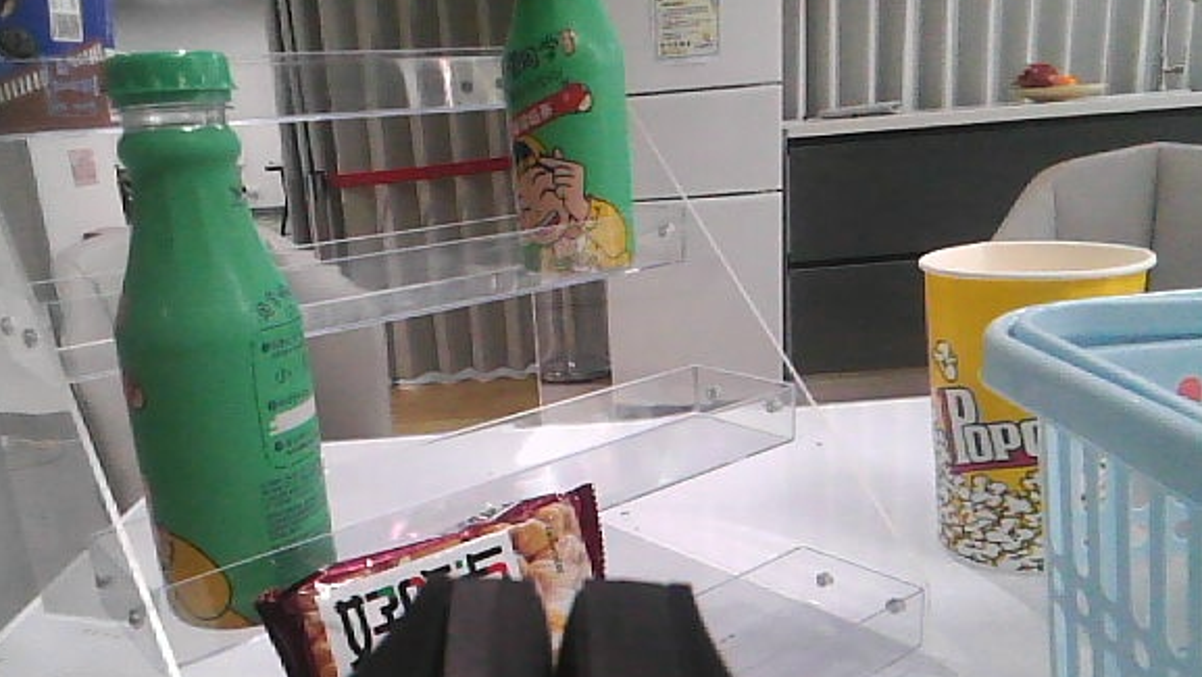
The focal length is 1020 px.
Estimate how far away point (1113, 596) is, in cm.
35.1
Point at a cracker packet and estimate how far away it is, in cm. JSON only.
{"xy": [355, 605], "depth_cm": 35.5}
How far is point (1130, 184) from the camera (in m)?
1.625
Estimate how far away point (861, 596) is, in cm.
58.5
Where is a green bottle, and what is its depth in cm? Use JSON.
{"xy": [215, 365], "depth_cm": 35.6}
